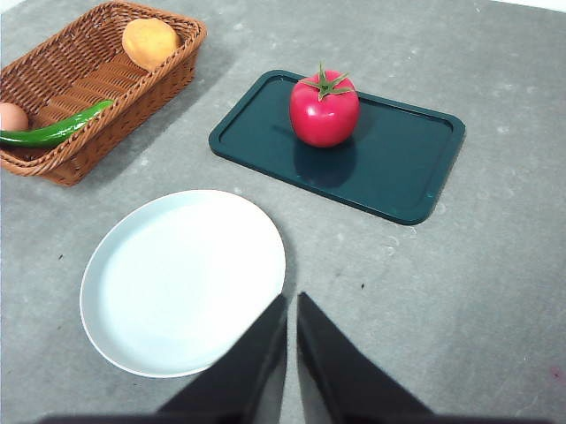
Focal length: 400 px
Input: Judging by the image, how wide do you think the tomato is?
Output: ~7 cm
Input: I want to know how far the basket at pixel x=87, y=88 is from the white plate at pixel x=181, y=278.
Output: ~34 cm
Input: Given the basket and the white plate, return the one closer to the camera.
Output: the white plate
